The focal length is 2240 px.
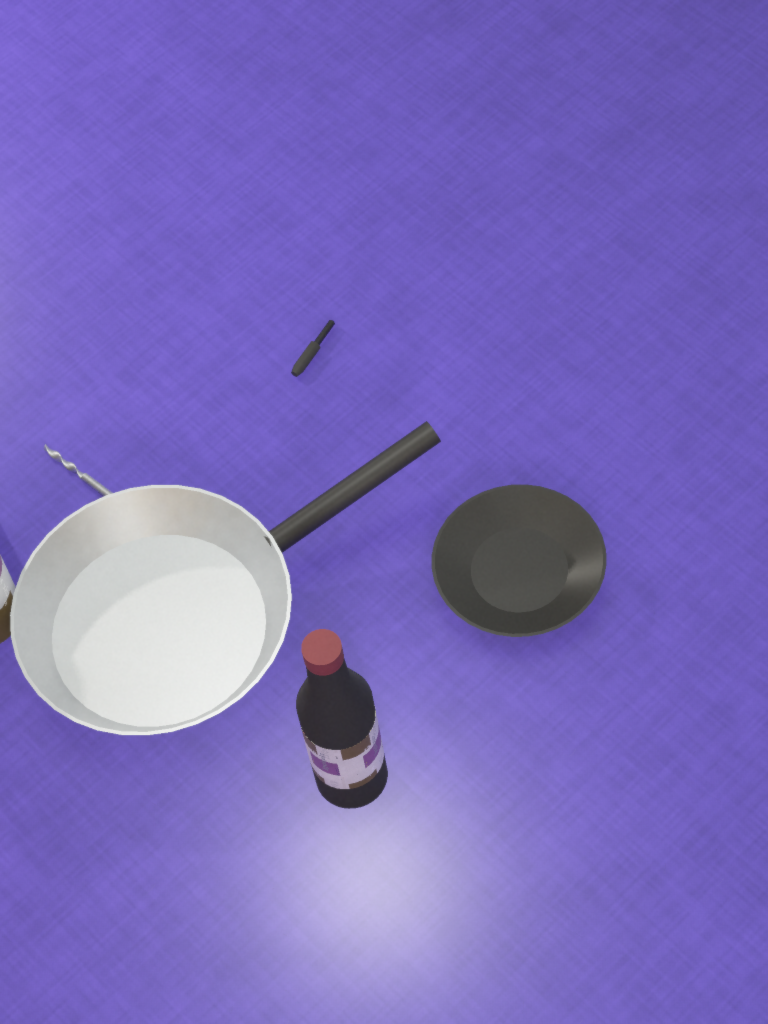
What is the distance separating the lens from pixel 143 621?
76.17 inches

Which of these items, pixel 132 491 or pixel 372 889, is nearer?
pixel 372 889

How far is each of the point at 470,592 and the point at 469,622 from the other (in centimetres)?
3.9

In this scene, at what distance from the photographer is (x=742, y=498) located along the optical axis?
1952 millimetres

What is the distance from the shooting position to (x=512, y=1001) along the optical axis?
1740mm

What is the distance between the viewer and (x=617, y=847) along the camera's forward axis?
1798 mm

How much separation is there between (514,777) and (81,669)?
1.256 ft

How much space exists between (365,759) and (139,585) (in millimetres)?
302

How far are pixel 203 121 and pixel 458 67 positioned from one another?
10.19 inches

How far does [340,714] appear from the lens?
5.582 ft

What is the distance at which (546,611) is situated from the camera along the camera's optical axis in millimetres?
1902

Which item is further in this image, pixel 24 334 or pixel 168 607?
pixel 24 334

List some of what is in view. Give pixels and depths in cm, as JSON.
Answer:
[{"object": "plate", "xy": [519, 560], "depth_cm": 193.4}, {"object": "pan", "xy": [167, 599], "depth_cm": 194.4}]

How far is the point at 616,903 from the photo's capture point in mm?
1774

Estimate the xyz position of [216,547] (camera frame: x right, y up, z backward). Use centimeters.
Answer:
(-14.7, -3.1, -196.6)

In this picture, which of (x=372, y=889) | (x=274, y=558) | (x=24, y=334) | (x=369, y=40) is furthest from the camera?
(x=369, y=40)

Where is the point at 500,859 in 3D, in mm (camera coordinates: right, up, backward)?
(93, -279, -1801)

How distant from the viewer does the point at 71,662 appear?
1920 millimetres
